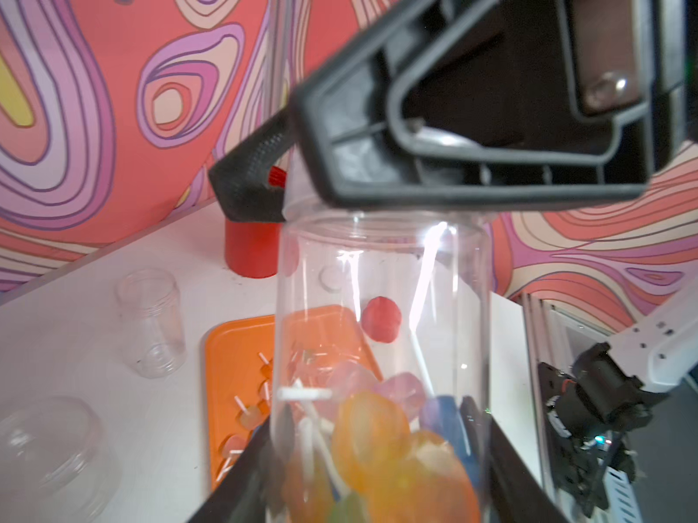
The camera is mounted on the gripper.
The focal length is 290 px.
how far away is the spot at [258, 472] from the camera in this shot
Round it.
3 in

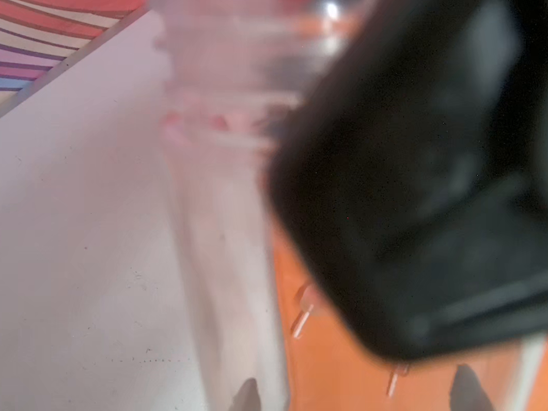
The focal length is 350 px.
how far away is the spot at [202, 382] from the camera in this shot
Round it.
10 in

